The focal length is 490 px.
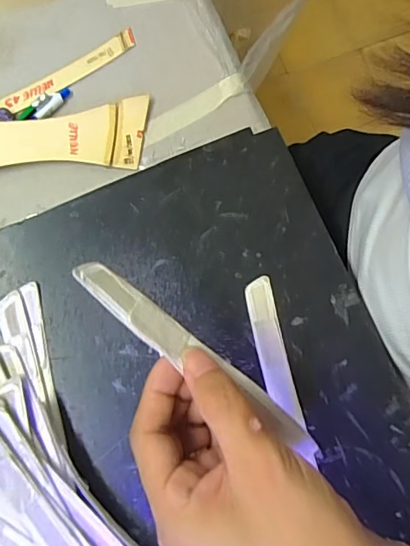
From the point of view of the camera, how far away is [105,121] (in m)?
0.39

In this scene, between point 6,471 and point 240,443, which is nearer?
point 240,443

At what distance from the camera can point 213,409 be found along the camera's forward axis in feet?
0.69

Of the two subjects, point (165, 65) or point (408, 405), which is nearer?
point (408, 405)

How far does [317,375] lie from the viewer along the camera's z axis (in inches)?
13.36

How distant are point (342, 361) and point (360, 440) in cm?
5.0

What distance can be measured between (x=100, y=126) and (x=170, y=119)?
0.06 meters

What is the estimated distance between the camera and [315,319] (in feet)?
1.13

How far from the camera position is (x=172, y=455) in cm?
21.5

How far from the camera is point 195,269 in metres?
0.34

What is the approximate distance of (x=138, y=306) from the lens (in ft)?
0.75

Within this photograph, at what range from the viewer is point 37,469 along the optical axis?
0.30 m

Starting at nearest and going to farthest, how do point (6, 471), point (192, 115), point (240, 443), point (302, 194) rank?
1. point (240, 443)
2. point (6, 471)
3. point (302, 194)
4. point (192, 115)

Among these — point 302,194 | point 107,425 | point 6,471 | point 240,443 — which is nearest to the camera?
point 240,443

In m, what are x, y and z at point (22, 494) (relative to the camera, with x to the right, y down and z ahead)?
(-0.109, 0.130, 0.296)

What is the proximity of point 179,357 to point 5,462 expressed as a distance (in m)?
0.14

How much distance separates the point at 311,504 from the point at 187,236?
19.6cm

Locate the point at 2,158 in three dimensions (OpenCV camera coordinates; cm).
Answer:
(-16.5, -9.4, 38.0)

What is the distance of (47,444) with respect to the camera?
313mm

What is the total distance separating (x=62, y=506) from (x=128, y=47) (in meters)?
0.36

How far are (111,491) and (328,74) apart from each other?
118.1 centimetres

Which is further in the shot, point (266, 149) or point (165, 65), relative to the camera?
point (165, 65)

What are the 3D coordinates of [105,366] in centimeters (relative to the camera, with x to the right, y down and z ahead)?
(-6.8, 6.2, 33.2)
